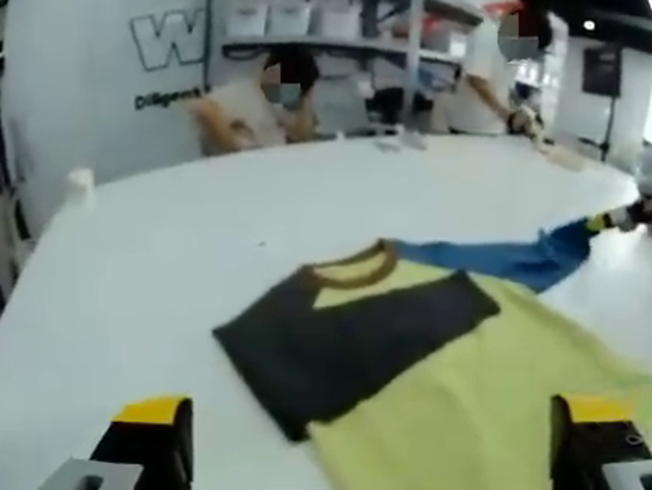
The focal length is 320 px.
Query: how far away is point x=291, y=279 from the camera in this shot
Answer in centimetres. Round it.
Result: 40cm
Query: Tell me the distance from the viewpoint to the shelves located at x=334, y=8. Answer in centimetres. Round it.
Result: 186cm
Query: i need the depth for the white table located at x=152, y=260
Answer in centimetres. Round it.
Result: 45cm
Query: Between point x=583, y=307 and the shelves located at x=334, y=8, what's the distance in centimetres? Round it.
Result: 237cm
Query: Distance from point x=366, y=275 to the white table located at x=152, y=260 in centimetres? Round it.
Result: 32cm
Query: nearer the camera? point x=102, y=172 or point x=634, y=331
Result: point x=634, y=331
